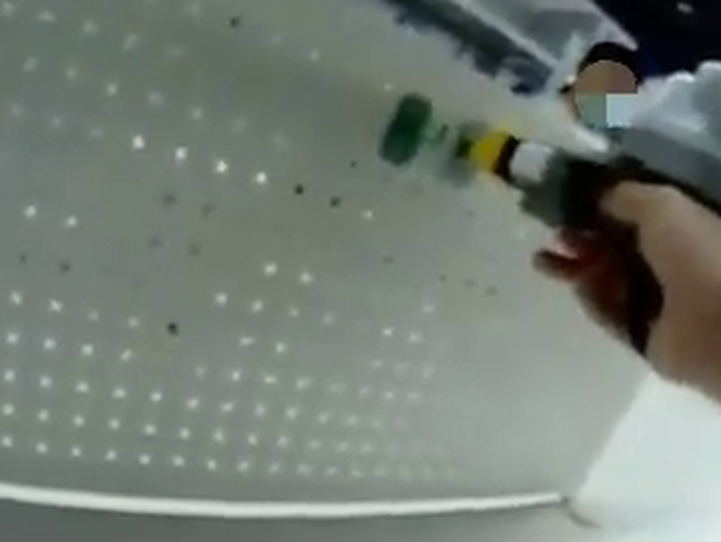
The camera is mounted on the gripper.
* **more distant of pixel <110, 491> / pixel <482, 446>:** Pixel <482, 446>
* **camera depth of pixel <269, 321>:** 14.3 inches
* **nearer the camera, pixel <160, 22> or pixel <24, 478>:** Pixel <160, 22>
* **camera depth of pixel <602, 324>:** 11.1 inches
